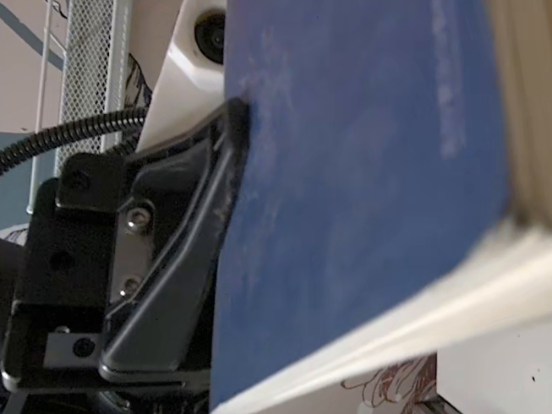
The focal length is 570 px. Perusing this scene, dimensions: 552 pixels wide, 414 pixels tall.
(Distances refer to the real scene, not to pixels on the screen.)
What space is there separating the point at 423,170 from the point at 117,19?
23.62 inches

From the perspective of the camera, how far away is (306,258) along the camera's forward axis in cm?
8.8

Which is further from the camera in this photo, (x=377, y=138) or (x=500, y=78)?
(x=377, y=138)

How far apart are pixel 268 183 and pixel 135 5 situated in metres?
0.591

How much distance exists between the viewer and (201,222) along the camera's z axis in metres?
0.153

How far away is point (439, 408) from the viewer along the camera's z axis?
0.598 metres

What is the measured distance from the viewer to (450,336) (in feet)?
0.209

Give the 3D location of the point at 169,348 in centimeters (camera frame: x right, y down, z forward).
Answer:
(-2.7, 3.7, 17.7)

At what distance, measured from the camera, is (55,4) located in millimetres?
656

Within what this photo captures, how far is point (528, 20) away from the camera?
1.79 inches

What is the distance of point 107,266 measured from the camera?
0.665ft

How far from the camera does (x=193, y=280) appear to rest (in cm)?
16.3

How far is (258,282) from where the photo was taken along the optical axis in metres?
0.116

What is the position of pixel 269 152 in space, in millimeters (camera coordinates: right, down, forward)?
(0, -11, 121)

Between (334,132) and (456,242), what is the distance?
3.8 cm

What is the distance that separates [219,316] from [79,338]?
0.223ft

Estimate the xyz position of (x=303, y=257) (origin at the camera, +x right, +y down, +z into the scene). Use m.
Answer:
(0.005, 0.007, 0.090)

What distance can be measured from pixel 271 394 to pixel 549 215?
0.080 metres

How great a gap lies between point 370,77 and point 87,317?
0.507ft
